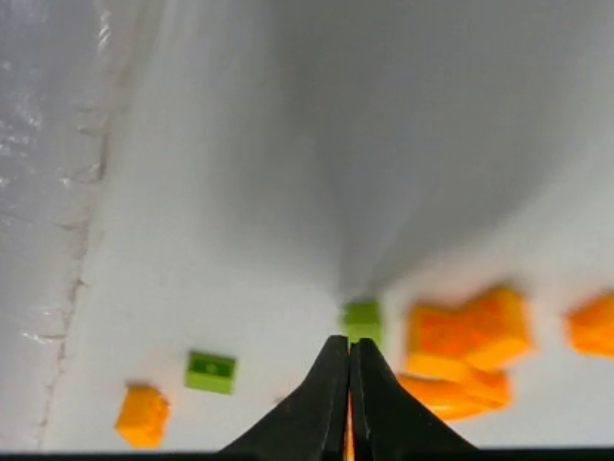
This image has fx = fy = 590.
<question>Tell me how far into the scene the surface at x=292, y=423 sits, measured from the camera. Measure in centimetres. A rough figure will do.</question>
<answer>Approximately 9 centimeters.</answer>
<question>I need to know: is the surface at x=174, y=11 over 7.5 centimeters from the camera? (yes/no)</question>
<answer>yes</answer>
<question>closest to cam between the surface at x=448, y=209 and the surface at x=464, y=307?</question>
<answer>The surface at x=448, y=209 is closer to the camera.</answer>
<question>What's the range from the camera to the surface at x=389, y=193 (centimetres)? A rough figure will do.</question>
<answer>Maybe 13 centimeters.</answer>
